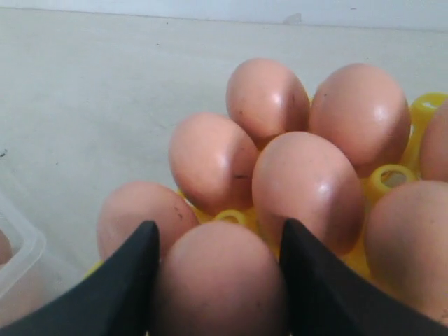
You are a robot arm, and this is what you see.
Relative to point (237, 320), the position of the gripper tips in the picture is higher.
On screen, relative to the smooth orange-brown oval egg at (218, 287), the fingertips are higher.
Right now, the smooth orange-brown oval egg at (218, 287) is 33 mm from the gripper tips.
